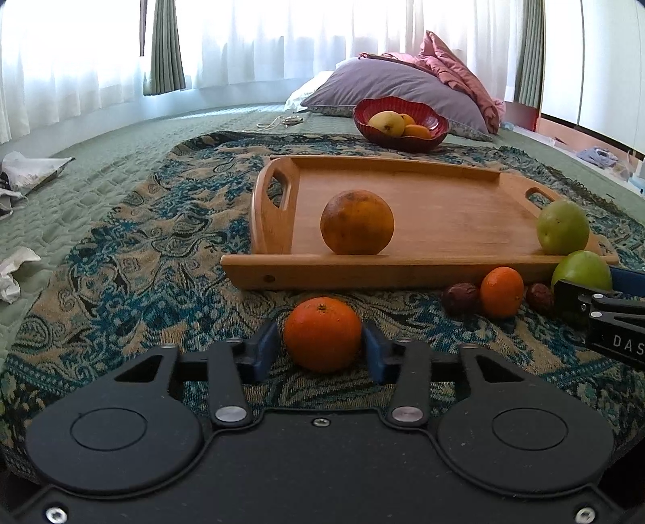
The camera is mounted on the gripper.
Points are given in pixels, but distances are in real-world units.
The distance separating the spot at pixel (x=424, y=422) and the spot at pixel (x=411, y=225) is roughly 0.236 m.
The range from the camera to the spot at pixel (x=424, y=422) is 0.055 m.
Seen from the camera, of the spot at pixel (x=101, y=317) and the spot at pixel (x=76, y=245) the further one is the spot at pixel (x=76, y=245).
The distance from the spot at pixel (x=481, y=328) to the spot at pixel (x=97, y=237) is 0.346 m.
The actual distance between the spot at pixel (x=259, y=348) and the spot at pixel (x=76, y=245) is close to 0.247 m.
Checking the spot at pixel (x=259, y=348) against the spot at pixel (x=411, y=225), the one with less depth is the spot at pixel (x=259, y=348).
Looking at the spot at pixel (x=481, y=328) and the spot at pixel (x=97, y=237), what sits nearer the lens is the spot at pixel (x=481, y=328).
